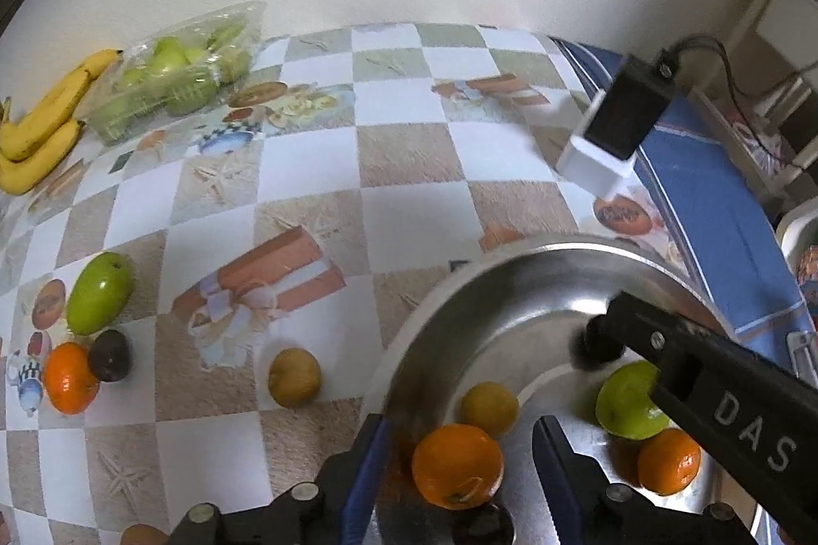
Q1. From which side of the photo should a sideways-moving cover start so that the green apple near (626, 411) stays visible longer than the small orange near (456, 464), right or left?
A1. left

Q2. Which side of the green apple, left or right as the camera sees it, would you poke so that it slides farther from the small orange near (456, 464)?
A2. left

